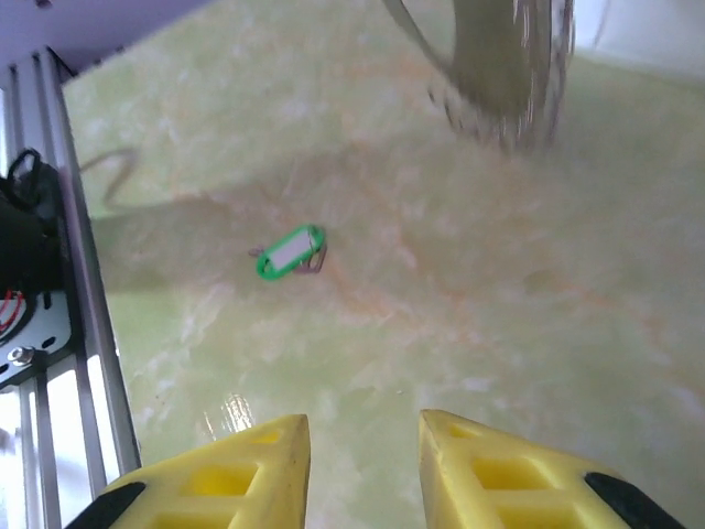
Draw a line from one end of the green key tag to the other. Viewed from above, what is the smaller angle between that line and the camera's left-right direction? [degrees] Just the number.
31

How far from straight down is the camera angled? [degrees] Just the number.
31

